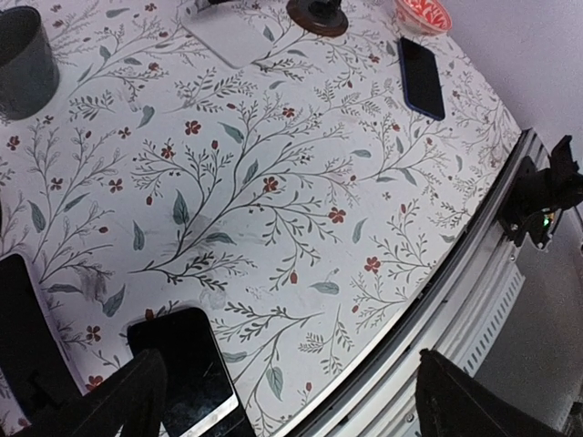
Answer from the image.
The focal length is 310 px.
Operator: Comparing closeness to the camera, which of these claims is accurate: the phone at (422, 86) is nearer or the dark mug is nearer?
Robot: the dark mug is nearer
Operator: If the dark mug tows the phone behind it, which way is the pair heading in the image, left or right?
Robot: left
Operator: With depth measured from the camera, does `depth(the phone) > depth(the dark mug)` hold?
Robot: yes
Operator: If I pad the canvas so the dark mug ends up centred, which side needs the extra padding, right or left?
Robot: left
